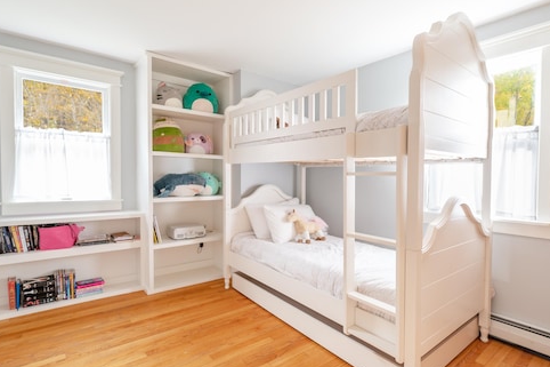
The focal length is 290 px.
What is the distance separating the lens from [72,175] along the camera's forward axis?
281 centimetres

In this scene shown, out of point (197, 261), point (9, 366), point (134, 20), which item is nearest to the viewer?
point (9, 366)

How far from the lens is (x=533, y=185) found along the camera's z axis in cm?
205

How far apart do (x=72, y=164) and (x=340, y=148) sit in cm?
254

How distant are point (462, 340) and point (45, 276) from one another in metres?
3.44

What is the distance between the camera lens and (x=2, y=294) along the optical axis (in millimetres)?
2500

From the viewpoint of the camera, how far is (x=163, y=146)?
2.99m

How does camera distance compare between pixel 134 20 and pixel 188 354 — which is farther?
pixel 134 20

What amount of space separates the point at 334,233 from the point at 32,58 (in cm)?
340

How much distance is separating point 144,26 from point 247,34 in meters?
0.81

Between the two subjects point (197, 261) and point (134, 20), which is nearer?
point (134, 20)

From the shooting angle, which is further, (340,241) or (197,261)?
(197,261)

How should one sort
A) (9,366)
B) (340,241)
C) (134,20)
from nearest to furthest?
(9,366)
(134,20)
(340,241)

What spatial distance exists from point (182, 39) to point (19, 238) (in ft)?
7.05

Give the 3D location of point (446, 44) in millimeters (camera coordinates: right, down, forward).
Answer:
(940, -757, 1640)

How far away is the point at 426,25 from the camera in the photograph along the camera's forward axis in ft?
7.54

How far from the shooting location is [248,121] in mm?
2842

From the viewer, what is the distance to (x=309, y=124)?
2.11 meters

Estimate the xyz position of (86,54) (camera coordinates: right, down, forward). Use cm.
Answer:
(-181, -123, 287)

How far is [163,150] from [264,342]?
2035mm

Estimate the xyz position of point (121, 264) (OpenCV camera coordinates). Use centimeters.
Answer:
(-161, 86, 305)

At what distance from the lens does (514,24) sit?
83.5 inches

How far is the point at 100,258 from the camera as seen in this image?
2927mm
